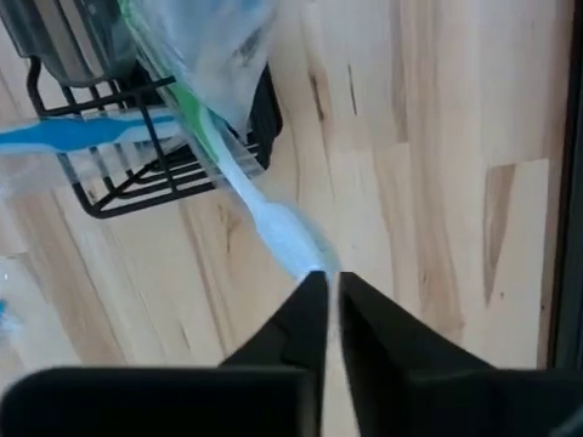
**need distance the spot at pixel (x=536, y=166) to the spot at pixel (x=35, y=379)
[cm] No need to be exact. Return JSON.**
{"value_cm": 28}

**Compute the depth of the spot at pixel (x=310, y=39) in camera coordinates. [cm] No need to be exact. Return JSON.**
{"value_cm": 22}

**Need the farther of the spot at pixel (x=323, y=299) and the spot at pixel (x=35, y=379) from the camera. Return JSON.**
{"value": "spot at pixel (x=323, y=299)"}

